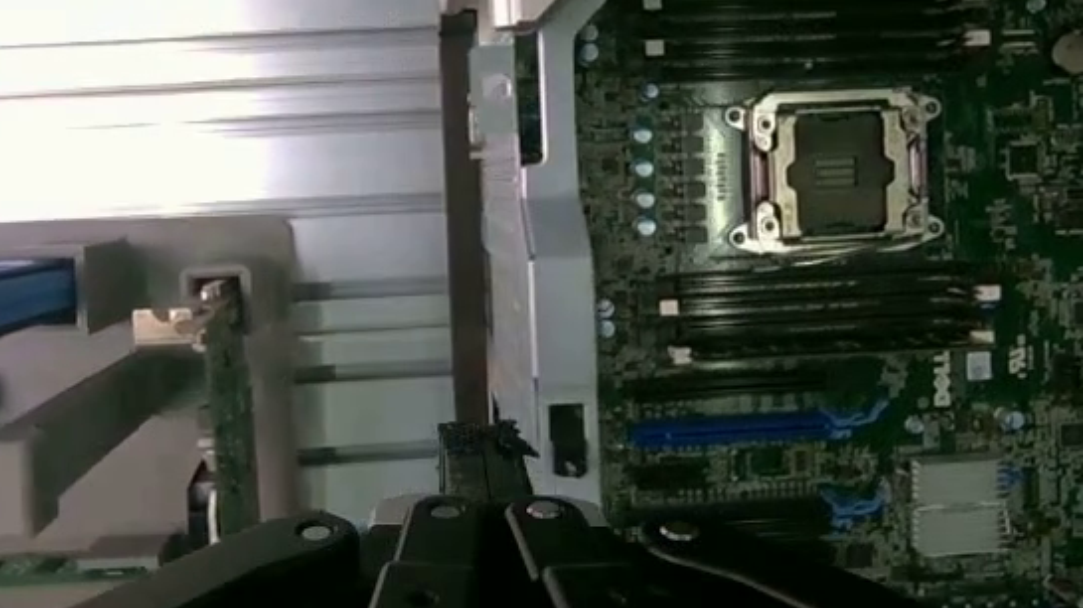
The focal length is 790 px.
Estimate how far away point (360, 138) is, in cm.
37.3
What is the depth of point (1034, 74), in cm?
36.3
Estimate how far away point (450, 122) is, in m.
0.356
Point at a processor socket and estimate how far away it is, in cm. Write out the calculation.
Pixel: (837, 159)
Edge pixels: (747, 174), (926, 168)
Span in pixels = √((926 − 747)² + (174 − 168)²) = 179 px
True span ≈ 8.4 cm
Depth = focal length × true span / span in pixels = 790 × 8.4 / 179 = 37.1 cm
